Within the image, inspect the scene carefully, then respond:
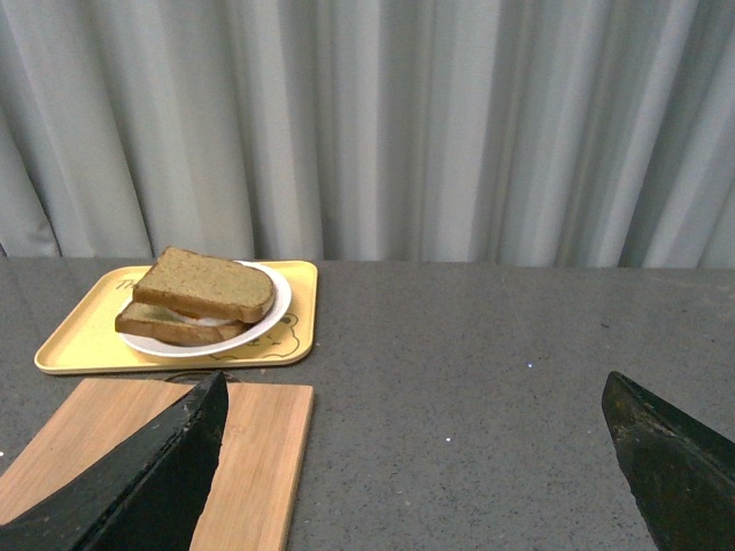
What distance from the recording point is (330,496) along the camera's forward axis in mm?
372

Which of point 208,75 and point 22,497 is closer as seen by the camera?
point 22,497

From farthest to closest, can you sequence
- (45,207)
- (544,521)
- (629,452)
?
(45,207)
(544,521)
(629,452)

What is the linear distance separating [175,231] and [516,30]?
564 millimetres

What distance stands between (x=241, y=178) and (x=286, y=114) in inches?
4.84

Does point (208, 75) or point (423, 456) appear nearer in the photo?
point (423, 456)

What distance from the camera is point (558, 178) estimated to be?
657 mm

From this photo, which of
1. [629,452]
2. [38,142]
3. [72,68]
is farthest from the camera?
[38,142]

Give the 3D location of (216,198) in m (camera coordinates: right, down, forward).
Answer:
(-0.223, -0.122, 0.671)

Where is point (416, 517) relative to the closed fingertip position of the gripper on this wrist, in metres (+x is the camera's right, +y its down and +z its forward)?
(0.030, 0.162, 0.255)

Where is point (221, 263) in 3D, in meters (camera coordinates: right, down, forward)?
(-0.173, -0.021, 0.539)

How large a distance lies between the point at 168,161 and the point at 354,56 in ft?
0.97

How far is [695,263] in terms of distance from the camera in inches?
28.09

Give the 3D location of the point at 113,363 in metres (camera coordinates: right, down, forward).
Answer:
(-0.290, 0.093, 0.516)

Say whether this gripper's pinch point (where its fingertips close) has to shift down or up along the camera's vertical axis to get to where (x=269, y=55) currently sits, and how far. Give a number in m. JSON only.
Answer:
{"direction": "up", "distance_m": 0.312}

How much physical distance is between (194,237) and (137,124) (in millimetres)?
175

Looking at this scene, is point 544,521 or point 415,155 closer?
point 544,521

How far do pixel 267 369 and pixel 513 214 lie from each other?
1.475 ft

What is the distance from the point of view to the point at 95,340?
1.813 feet

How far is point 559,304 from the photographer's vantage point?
62.1 centimetres

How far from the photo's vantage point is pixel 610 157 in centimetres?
65.2

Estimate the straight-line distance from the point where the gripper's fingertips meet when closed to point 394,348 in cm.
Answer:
44.1

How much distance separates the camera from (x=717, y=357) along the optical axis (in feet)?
1.72

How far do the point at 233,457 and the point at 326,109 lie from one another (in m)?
0.48

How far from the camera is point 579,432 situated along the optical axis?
42.9 cm

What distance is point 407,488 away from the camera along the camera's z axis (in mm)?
377

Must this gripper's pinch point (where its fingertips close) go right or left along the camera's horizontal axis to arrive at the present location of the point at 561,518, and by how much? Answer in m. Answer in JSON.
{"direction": "right", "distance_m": 0.143}
